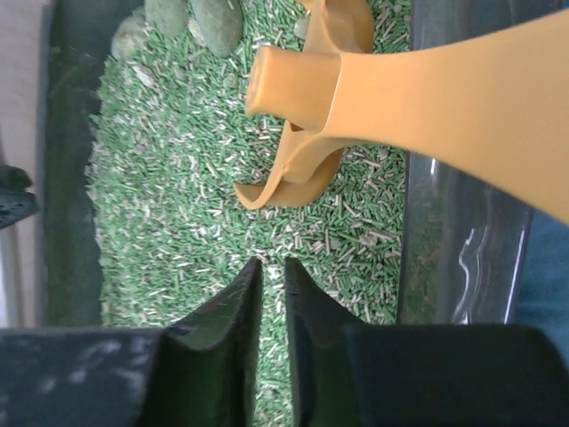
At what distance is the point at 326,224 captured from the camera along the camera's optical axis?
179 millimetres

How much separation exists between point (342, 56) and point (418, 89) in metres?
0.024

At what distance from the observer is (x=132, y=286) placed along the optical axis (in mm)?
241

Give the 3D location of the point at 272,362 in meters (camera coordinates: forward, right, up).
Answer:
(0.199, -0.007, -0.084)

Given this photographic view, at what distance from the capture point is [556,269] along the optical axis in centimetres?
13.5

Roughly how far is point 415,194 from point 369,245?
0.090 meters

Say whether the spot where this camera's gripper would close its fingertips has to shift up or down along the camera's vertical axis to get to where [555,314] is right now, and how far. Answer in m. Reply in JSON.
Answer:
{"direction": "down", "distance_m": 0.019}

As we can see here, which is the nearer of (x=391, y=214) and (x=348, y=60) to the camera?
(x=348, y=60)

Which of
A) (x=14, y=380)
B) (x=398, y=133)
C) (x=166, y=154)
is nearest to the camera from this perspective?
(x=14, y=380)

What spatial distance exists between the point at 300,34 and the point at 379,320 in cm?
14.8

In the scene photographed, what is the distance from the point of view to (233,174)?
20.0 cm

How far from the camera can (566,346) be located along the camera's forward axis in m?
0.138

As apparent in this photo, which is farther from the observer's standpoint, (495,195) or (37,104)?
(37,104)

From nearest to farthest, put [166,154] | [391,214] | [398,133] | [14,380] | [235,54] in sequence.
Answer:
[14,380] < [398,133] < [391,214] < [235,54] < [166,154]

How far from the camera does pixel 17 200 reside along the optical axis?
0.631ft

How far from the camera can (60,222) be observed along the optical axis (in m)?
0.235

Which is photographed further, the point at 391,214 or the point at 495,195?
the point at 391,214

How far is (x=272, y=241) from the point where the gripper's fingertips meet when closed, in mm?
43

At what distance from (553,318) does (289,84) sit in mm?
140

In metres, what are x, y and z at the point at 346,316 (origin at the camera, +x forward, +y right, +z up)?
(0.085, 0.015, -0.024)

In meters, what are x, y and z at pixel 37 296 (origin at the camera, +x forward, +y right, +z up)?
(0.228, -0.163, -0.053)

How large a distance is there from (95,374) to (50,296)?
0.252 metres

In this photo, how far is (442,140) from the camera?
0.062m

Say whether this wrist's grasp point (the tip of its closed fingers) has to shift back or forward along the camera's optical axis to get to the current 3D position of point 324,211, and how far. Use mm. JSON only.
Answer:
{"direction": "forward", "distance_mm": 31}

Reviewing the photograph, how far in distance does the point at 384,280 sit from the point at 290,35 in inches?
5.20

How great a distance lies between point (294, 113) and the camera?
0.287 feet

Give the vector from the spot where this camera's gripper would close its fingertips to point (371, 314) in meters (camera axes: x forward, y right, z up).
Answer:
(0.022, 0.046, -0.028)
